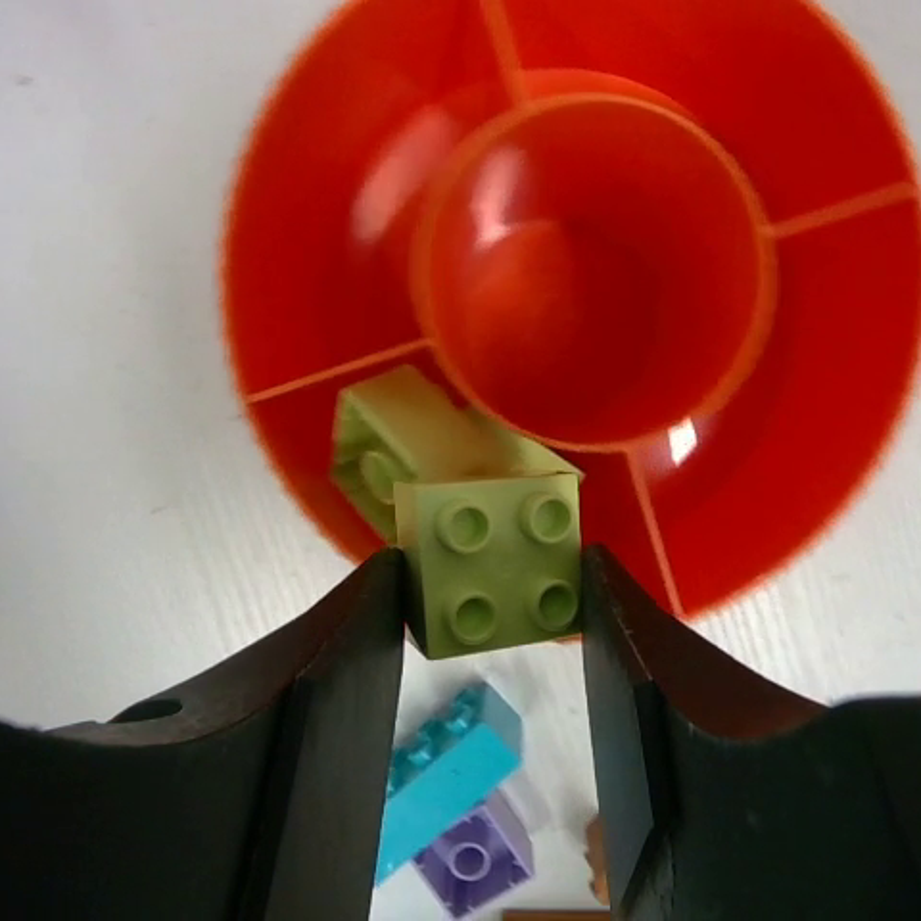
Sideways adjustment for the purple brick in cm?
0.8 cm to the left
